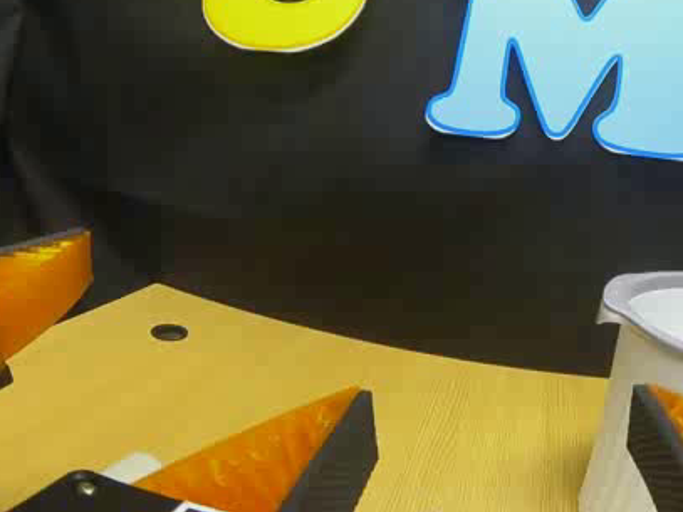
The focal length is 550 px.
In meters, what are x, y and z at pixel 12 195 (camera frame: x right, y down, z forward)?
(-0.600, -0.098, 0.854)

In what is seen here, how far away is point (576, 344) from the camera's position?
620 mm

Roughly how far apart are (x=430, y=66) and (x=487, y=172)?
0.498 feet

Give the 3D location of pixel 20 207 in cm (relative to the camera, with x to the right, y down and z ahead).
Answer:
(-58.2, -7.6, 86.0)

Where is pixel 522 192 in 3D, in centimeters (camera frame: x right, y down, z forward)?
(20.1, -8.1, 58.8)

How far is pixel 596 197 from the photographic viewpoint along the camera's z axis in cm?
56.0

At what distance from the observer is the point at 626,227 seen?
0.56 m

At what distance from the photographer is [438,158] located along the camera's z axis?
611 millimetres

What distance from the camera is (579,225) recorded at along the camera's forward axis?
576mm

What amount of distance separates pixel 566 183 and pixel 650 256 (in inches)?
5.45

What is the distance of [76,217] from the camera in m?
0.85

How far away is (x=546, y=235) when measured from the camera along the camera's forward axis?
0.59 meters

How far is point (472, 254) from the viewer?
63.1 centimetres

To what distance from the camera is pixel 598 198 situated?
56.0cm
